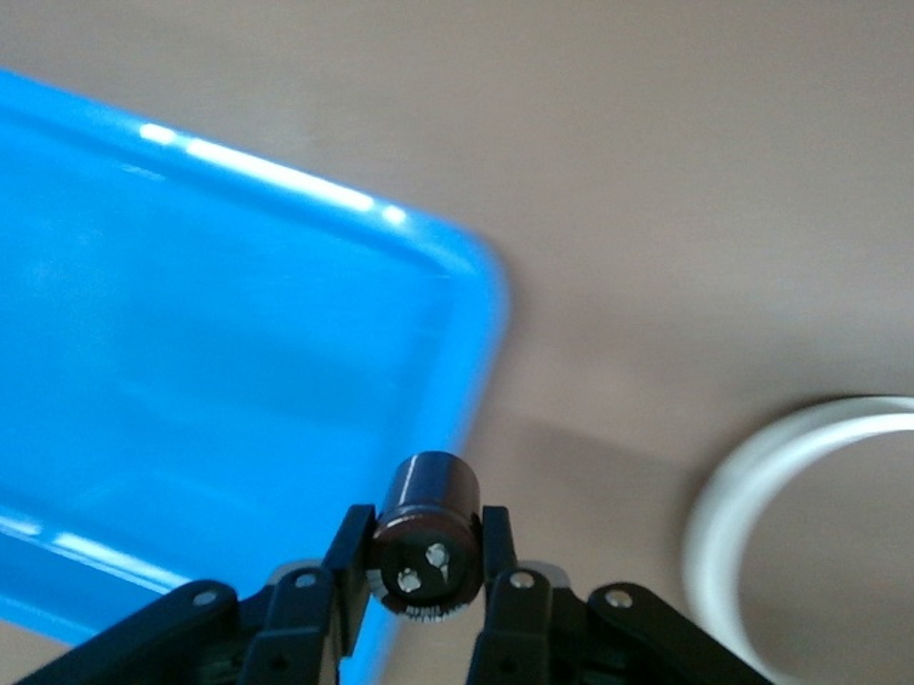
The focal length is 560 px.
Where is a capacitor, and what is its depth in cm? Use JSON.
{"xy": [426, 531], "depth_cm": 13.6}
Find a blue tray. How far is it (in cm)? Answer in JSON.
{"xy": [172, 357], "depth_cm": 27.8}
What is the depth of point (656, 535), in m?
0.275
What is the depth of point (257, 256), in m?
0.264
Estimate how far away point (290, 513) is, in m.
0.289
